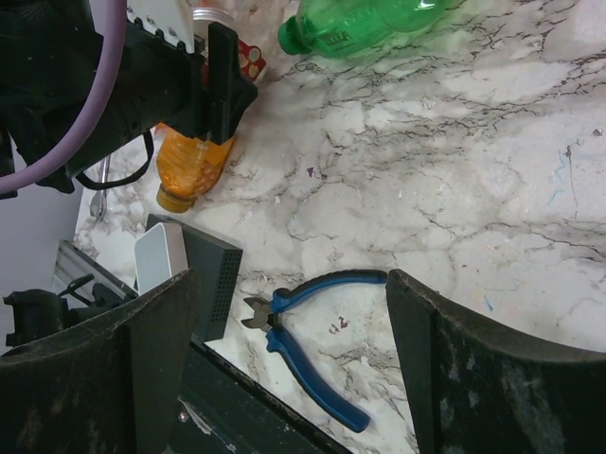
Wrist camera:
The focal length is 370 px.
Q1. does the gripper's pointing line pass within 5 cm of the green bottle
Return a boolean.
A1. True

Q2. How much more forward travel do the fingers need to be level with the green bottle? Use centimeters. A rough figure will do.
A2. Something like 21 cm.

